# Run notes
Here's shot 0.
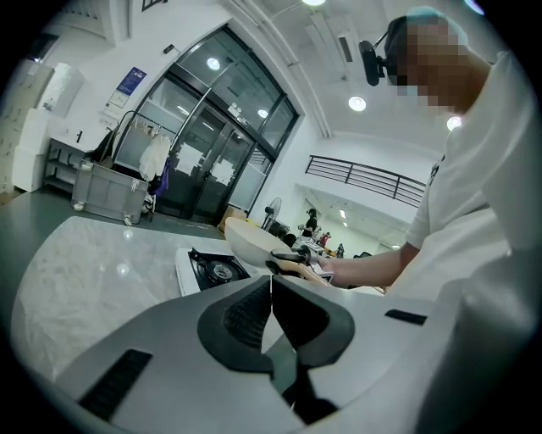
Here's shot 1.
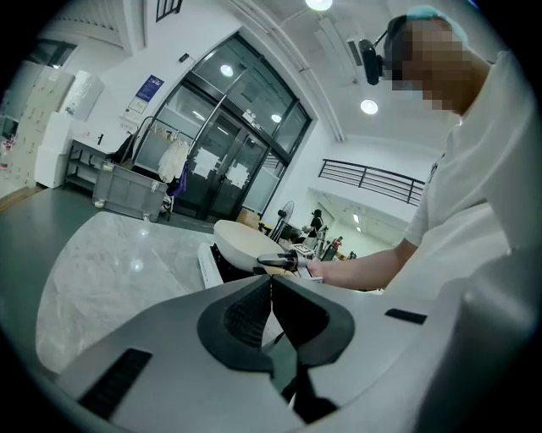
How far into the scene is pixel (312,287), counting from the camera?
about 0.3ft

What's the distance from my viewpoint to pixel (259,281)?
about 0.3ft

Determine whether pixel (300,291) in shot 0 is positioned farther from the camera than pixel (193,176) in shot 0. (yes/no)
no

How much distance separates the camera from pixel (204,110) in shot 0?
about 7.0ft

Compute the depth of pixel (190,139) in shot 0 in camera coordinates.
about 7.3ft

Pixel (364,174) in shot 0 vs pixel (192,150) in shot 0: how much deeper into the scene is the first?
about 2.7ft

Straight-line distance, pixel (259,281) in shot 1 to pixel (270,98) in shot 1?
about 15.0ft

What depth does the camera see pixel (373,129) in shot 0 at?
about 9.2ft

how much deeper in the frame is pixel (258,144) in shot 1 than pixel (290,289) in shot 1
about 11.0ft

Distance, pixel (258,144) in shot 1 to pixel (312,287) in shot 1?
about 13.2ft

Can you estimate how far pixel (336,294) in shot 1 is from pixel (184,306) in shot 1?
about 0.3ft

